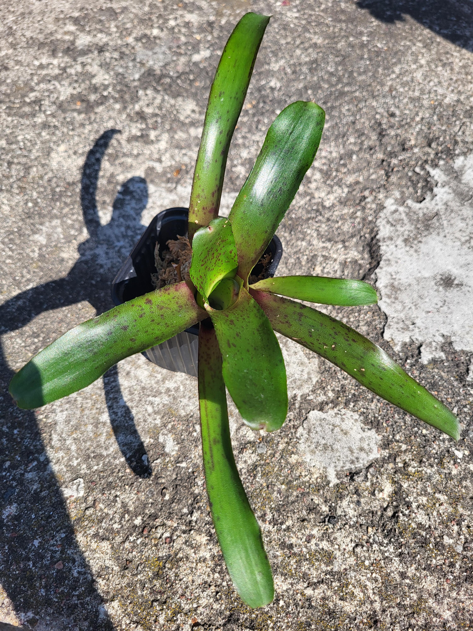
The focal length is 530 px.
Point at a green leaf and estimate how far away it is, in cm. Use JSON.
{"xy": [228, 485], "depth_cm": 36.5}
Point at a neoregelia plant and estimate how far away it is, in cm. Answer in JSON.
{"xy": [235, 314], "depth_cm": 37.3}
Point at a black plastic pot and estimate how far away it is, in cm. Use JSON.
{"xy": [142, 284], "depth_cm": 49.3}
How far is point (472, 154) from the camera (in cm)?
61.4
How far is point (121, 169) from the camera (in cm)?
61.6
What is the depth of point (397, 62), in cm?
67.9
